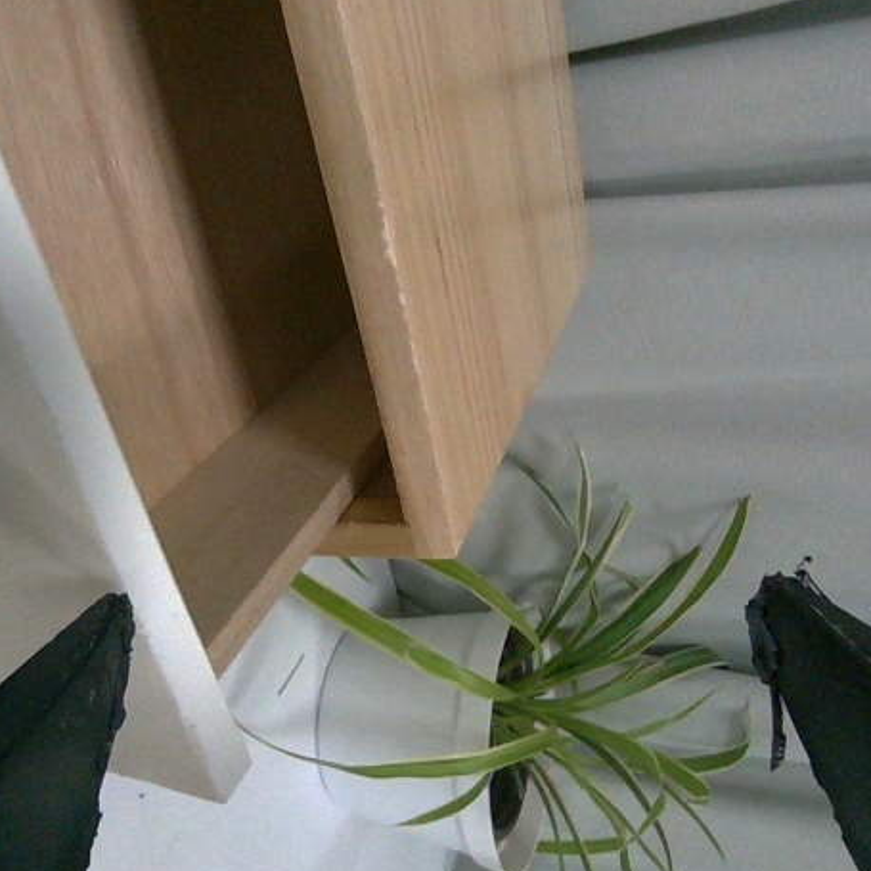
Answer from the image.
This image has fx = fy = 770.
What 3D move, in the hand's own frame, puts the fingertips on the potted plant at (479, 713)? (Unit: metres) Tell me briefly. Move 0.067 metres to the right, 0.301 metres down and 0.230 metres forward.
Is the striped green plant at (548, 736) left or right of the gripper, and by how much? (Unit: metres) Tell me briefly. My estimate is 0.106 metres to the right.
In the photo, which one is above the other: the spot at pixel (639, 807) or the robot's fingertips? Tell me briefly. In the photo, the robot's fingertips are above the spot at pixel (639, 807).
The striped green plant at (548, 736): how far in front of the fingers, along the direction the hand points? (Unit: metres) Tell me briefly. Close to 0.217 metres.
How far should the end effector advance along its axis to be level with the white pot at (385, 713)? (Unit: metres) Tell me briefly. Approx. 0.255 metres.
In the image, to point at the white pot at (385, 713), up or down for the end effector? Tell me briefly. Go down to aim at the white pot at (385, 713).
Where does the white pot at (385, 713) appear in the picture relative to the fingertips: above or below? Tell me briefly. In the picture, the white pot at (385, 713) is below the fingertips.
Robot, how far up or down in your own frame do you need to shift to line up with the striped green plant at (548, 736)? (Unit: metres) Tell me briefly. A correction of 0.304 metres down.
